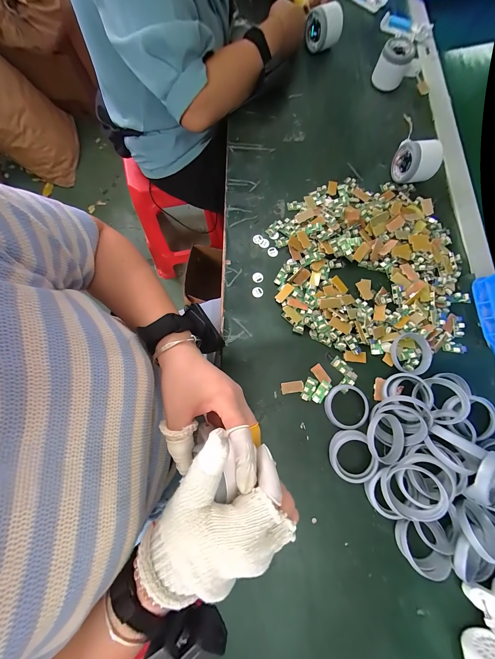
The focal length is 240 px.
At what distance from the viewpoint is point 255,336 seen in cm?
35.1

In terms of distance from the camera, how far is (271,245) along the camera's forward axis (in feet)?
1.319

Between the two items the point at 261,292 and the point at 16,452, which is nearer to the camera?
the point at 16,452

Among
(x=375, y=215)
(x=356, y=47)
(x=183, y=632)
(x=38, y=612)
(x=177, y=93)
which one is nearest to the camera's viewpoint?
(x=38, y=612)

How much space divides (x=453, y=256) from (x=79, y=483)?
57.4 cm

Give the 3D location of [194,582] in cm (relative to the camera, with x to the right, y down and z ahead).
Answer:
(-3.8, 18.5, 17.5)

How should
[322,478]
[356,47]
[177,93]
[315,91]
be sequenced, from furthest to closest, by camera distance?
[356,47], [315,91], [177,93], [322,478]

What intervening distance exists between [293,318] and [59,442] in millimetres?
295

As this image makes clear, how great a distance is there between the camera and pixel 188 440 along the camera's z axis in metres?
0.226

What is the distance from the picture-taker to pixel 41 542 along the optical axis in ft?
0.518

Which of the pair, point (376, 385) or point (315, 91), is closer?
point (376, 385)

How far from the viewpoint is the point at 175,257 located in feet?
3.535

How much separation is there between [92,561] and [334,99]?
0.828m

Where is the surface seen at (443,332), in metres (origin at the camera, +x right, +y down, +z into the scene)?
(0.304, 0.005, 0.371)

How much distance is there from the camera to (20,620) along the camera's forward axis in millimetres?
144

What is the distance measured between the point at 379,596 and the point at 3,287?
490 mm

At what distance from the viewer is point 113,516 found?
0.188 meters

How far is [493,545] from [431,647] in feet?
0.447

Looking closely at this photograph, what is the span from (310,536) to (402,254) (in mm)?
424

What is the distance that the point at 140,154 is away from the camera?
0.644 metres

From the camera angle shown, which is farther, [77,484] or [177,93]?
[177,93]

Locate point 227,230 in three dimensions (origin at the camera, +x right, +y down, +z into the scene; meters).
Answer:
(-0.033, -0.166, 0.402)

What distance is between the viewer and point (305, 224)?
40.7 centimetres
